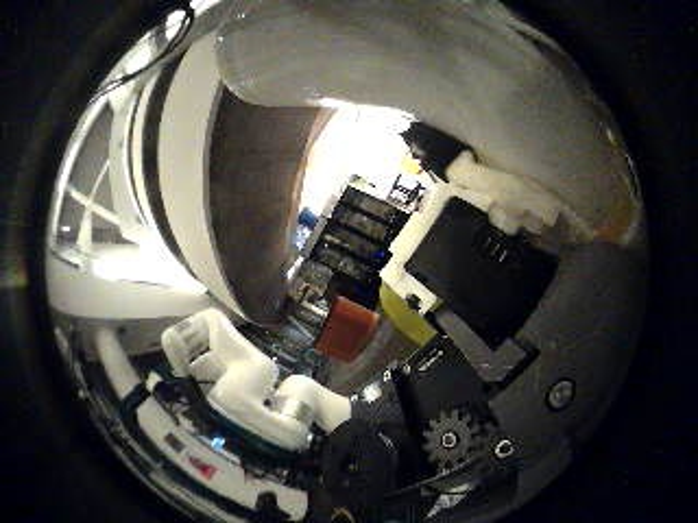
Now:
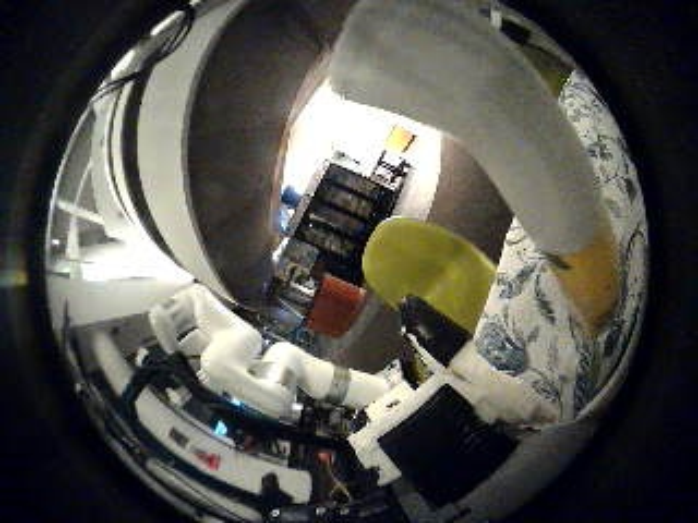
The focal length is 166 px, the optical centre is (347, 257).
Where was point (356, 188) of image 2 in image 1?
[372, 211]
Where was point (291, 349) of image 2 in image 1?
[306, 383]
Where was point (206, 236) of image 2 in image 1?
[222, 252]
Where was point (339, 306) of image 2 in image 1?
[351, 329]
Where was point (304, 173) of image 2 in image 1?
[321, 194]
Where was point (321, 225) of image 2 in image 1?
[337, 247]
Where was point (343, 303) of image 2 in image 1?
[356, 327]
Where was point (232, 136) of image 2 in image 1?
[252, 156]
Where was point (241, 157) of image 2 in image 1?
[260, 177]
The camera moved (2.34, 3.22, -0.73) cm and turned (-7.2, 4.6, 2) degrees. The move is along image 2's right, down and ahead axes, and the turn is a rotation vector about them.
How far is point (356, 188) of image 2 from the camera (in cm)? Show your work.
Same point in image 1: (372, 211)
Lens distortion: small
With the camera's turn undone = (372, 211) rotated by (7.2, -4.6, -2) degrees = (357, 187)
Disparity in x = 357 - 356 = 1 px, too small to triangulate
Depth by eye ≈ 354.9 cm
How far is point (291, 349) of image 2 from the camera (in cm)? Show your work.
Same point in image 1: (306, 383)
Lens distortion: too large to triangulate
Depth by eye ≈ 34.4 cm
